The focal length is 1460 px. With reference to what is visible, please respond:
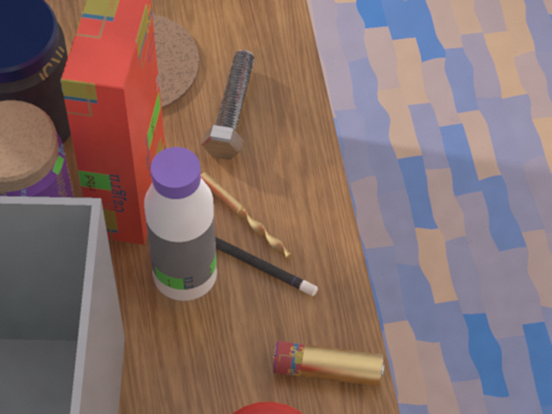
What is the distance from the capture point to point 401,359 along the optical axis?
1661 mm

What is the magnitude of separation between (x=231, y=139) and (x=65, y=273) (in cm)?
19.1

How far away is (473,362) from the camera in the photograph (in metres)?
1.66

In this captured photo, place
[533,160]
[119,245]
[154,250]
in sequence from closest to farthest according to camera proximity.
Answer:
[154,250]
[119,245]
[533,160]

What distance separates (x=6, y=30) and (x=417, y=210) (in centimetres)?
87.5

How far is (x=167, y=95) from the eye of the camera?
107.7cm

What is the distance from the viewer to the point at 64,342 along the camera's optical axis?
3.173ft

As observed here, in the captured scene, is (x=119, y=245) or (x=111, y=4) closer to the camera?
(x=111, y=4)

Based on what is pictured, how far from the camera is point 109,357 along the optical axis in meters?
0.89

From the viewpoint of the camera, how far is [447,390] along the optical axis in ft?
5.38

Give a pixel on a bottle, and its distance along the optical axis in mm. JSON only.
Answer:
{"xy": [180, 226], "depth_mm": 911}

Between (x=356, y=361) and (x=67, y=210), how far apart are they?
0.22 m

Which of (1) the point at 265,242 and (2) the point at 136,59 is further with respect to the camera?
(1) the point at 265,242

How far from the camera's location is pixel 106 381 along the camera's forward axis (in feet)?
2.87

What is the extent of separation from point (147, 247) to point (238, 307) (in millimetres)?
79

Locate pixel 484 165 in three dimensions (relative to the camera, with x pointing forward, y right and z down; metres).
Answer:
(1.806, 0.257, -0.052)

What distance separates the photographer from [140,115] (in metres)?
0.93

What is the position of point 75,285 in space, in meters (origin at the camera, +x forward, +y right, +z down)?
(0.906, -0.124, 0.049)

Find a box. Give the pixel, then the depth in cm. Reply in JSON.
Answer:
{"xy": [116, 110], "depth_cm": 88.2}
